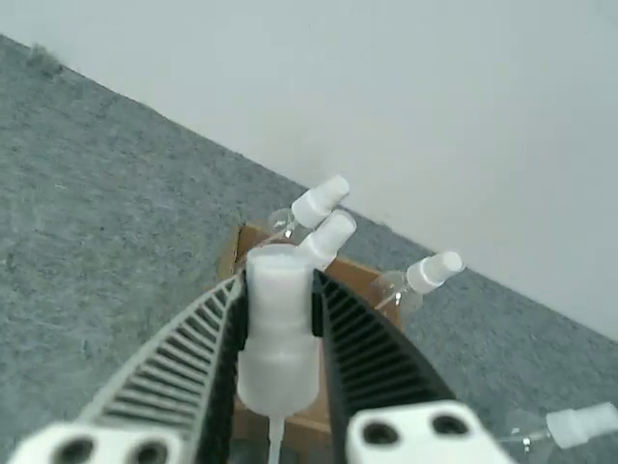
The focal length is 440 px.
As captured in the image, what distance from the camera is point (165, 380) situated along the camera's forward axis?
0.086 meters

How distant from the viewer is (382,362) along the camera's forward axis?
0.091 metres

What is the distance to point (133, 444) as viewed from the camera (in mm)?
69

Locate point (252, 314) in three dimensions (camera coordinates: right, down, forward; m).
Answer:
(-0.014, 0.024, 0.127)

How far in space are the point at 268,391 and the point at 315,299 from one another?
34mm

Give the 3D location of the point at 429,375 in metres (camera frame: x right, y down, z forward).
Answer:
(0.025, 0.028, 0.086)

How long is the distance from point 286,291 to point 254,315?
0.013 m

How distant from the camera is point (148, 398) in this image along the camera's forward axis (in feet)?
0.269

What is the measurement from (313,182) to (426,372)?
0.562 meters

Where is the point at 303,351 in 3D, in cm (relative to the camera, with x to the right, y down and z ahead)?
(0.0, 3.6, 13.1)

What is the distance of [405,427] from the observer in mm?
72

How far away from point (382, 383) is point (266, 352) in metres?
0.050

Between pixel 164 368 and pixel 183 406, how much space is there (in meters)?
0.011

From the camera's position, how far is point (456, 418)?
7.4 cm

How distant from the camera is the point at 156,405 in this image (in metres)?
0.081

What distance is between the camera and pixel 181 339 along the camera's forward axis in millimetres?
98

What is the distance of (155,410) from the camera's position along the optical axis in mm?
81
